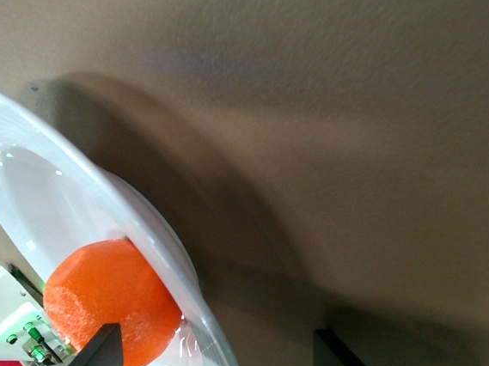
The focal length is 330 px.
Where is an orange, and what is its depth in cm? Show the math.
Location: (106, 283)
Edge pixels: (70, 255), (151, 360)
Size in the image = √((151 − 70)² + (360 − 255)²) = 133 px
Actual size ≈ 6.7 cm
Depth = focal length × actual size / size in the image = 330 × 6.7 / 133 = 16.6 cm
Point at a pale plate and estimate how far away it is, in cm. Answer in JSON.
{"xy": [56, 204], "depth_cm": 20.6}
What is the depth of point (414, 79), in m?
0.068
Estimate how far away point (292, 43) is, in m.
0.079
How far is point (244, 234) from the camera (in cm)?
13.1
